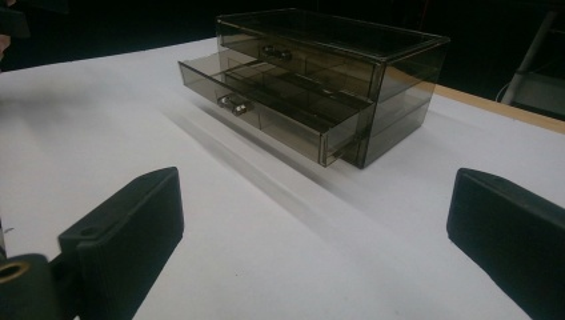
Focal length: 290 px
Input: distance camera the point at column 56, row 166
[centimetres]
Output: 27.6 centimetres
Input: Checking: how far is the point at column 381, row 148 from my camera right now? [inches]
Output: 11.4 inches
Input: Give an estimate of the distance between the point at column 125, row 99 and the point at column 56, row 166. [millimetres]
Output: 154 millimetres
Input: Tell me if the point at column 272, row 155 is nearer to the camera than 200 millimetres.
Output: nope
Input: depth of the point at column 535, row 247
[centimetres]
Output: 6.6 centimetres
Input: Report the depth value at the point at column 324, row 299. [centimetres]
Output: 17.6 centimetres
